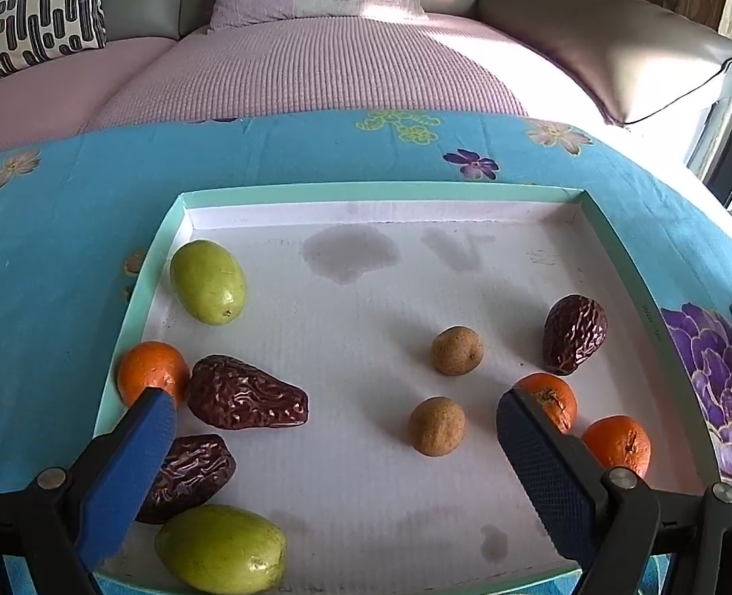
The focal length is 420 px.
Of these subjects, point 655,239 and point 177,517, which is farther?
point 655,239

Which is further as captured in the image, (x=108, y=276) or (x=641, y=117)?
(x=641, y=117)

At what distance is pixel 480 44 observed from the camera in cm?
54.0

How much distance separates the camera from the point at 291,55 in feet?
1.576

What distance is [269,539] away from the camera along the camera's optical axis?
0.129 metres

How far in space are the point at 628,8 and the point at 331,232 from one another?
2.116 feet

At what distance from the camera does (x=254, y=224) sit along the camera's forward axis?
270 mm

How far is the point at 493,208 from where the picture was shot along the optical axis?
0.279 m

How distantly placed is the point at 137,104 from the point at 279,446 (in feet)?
1.556

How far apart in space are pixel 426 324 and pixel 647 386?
144mm

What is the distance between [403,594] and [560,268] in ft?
0.716

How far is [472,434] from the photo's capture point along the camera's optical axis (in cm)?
18.8

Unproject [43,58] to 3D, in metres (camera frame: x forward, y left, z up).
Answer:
(0.581, 0.697, 0.520)

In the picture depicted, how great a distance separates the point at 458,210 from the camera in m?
0.278

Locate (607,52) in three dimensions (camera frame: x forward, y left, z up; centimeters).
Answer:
(45.6, -36.8, 35.3)

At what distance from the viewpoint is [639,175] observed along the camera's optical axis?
349 mm

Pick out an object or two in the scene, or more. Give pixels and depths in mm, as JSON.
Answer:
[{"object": "teal-rimmed tray", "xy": [375, 193], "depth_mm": 266}]

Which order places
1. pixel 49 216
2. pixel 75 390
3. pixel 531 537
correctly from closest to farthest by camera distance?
pixel 531 537
pixel 75 390
pixel 49 216
